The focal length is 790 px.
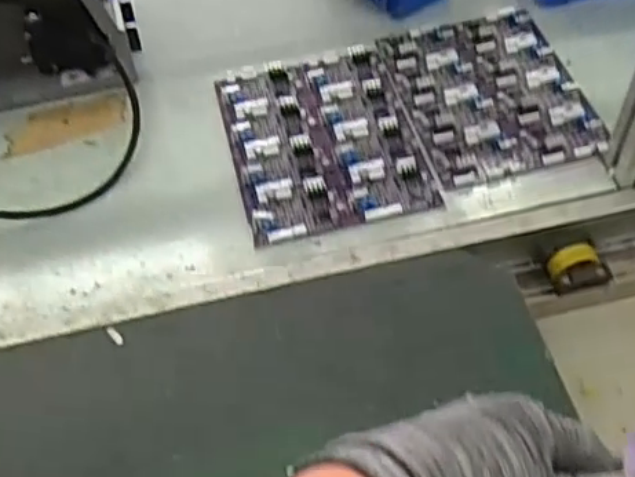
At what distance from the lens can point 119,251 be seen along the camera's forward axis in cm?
75.1

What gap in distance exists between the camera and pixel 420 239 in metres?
0.736

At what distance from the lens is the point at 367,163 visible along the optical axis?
0.791 m

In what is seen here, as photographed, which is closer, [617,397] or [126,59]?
[617,397]

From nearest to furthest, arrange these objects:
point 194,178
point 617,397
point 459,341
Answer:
1. point 459,341
2. point 617,397
3. point 194,178

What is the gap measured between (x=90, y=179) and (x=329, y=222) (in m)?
0.251

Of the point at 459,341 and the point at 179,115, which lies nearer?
the point at 459,341

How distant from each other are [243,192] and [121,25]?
24.7cm

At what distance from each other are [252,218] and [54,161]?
0.748 ft

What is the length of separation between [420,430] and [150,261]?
46.0 cm

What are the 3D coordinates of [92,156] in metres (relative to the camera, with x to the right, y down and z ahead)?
(-0.233, -0.085, 0.827)

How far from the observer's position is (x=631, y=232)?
78.9cm

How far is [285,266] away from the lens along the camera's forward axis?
724mm

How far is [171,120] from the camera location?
848mm

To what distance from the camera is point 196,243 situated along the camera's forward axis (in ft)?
2.457

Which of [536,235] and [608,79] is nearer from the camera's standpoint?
[536,235]

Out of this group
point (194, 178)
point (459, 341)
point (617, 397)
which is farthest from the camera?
point (194, 178)

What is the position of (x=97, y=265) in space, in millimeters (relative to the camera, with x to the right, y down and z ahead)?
(-205, 25, 742)

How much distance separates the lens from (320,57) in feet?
2.948

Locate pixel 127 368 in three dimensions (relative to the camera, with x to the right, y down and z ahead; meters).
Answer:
(-0.160, 0.109, 0.668)

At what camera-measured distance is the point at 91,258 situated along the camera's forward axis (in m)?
0.749

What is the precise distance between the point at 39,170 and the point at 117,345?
243 mm

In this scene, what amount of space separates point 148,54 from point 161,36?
0.029 metres
